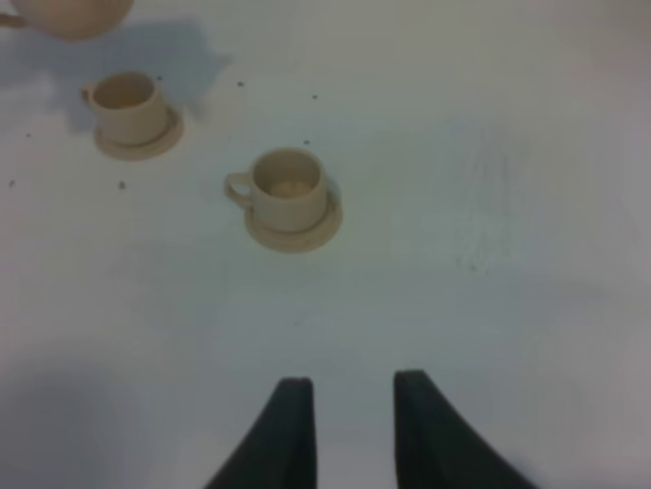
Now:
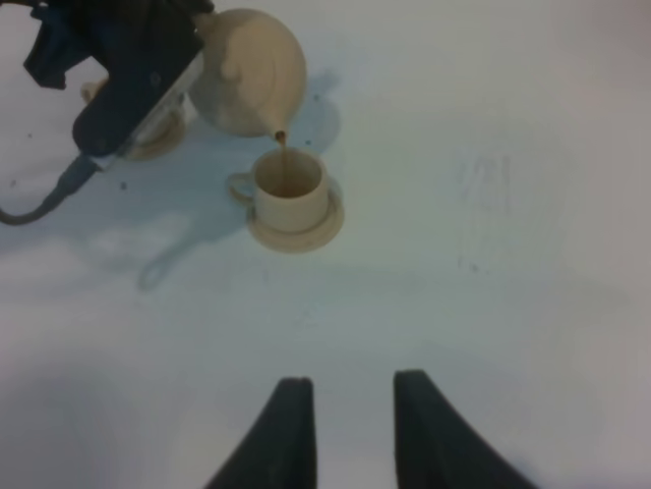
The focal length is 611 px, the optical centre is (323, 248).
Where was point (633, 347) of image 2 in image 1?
[630, 346]
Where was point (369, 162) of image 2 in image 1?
[367, 162]
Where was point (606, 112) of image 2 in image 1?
[602, 112]
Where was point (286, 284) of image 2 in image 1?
[284, 284]
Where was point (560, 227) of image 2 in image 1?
[558, 227]
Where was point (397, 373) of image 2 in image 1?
[396, 373]
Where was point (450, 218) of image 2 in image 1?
[447, 218]
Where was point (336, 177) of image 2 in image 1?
[333, 177]
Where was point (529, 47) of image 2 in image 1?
[525, 47]
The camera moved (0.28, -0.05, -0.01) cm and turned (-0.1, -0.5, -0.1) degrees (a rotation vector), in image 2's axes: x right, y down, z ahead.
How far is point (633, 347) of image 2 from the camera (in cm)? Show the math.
In image 1: (630, 346)
Lens distortion: small
With the camera's turn undone = (630, 346) rotated by (0.1, 0.5, 0.1) degrees = (636, 346)
Disparity in x = 636 − 633 = 3 px, too small to triangulate
Depth by eye ≈ 40.6 cm
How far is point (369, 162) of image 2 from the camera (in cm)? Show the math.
In image 1: (367, 162)
Lens distortion: small
With the camera's turn undone = (367, 162) rotated by (0.1, 0.5, 0.1) degrees = (373, 161)
Disparity in x = 373 − 369 = 4 px, too small to triangulate
Depth by eye ≈ 52.7 cm
